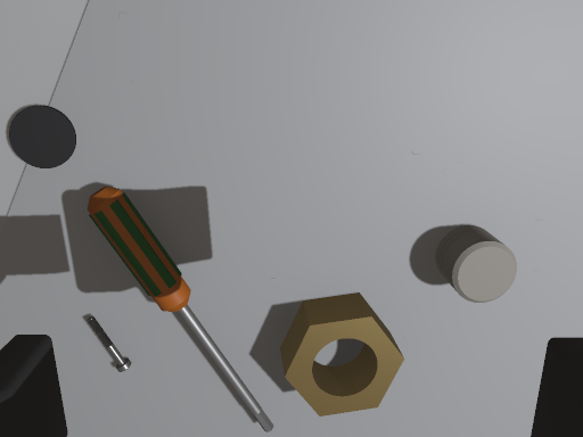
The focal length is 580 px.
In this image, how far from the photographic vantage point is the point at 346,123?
205 mm

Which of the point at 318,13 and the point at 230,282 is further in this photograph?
the point at 230,282

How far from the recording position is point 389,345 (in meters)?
0.210

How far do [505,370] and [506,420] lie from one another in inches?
1.00

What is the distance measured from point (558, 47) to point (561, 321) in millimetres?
110

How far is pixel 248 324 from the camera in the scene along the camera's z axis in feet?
0.737

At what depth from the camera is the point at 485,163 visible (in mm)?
215

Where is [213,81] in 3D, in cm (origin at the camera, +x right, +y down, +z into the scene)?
(-2.6, -4.6, 19.5)

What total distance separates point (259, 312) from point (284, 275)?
0.70 inches

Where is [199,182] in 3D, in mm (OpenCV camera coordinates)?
(-32, -13, 206)

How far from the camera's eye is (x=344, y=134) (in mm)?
206

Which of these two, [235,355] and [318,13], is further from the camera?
[235,355]

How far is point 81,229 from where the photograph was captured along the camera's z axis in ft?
0.677

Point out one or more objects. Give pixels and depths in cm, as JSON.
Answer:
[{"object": "nut", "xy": [347, 378], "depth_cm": 22.5}, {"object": "screwdriver", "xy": [159, 277], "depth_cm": 20.1}, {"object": "bolt", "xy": [109, 345], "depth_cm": 21.7}, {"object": "coin", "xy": [42, 137], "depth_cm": 19.3}, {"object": "cylinder", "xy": [476, 263], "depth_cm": 20.4}]

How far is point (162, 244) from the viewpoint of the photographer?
0.692 ft

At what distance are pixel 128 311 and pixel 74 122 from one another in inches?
2.83

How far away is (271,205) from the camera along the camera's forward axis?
0.211 metres

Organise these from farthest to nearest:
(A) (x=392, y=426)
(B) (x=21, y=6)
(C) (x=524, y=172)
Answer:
(A) (x=392, y=426) → (C) (x=524, y=172) → (B) (x=21, y=6)
